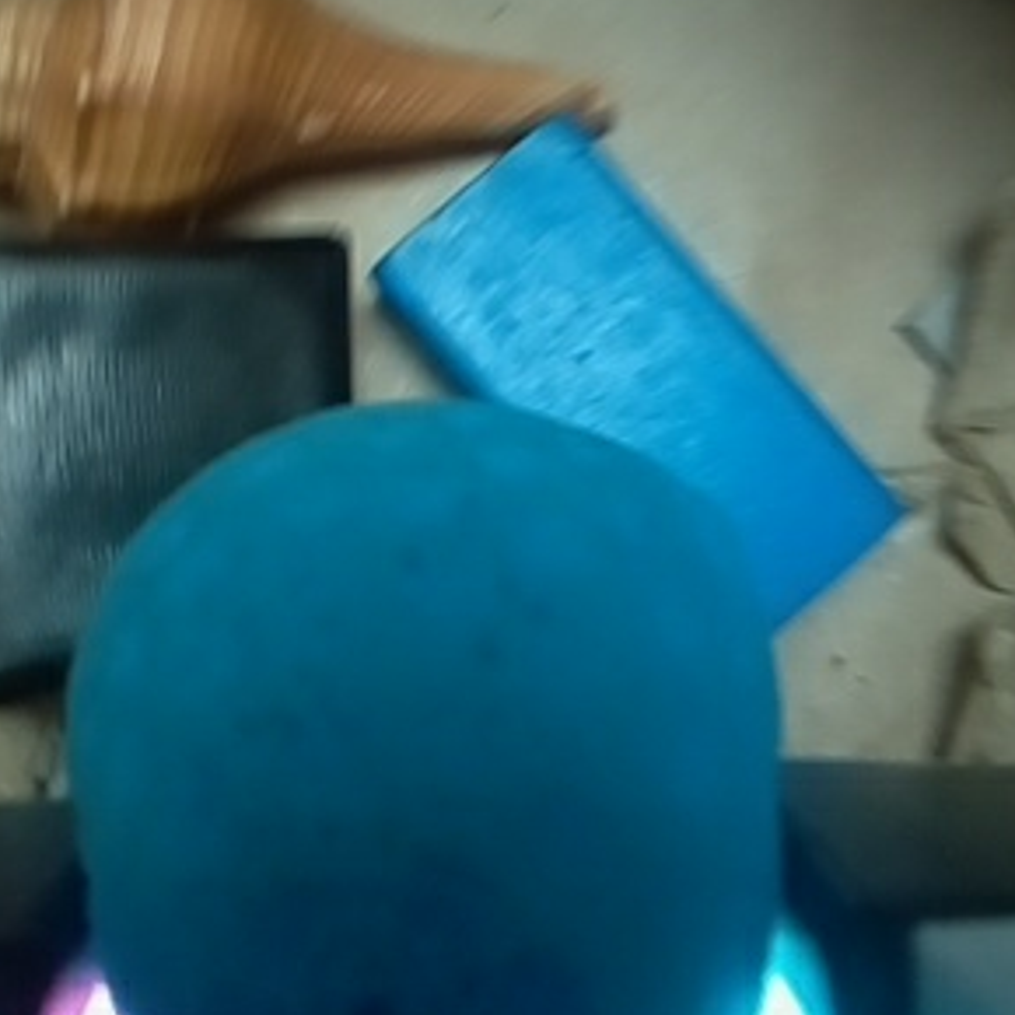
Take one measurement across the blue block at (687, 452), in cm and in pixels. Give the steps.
Physical size ≈ 6.1 cm
Opposite edges: (463, 194), (811, 596)
Size in the image = √((811 − 463)² + (596 − 194)²) = 532 px
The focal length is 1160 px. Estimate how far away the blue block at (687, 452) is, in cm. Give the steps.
Distance from the camera = focal length × physical size ÷ size in the image = 1160 × 6.1 ÷ 532 = 13.3 cm
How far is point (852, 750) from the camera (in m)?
0.141
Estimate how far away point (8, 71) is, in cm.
12.1
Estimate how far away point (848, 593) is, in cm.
14.2
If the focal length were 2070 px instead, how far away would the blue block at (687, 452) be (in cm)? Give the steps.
Distance from the camera = focal length × physical size ÷ size in the image = 2070 × 6.1 ÷ 532 = 23.7 cm
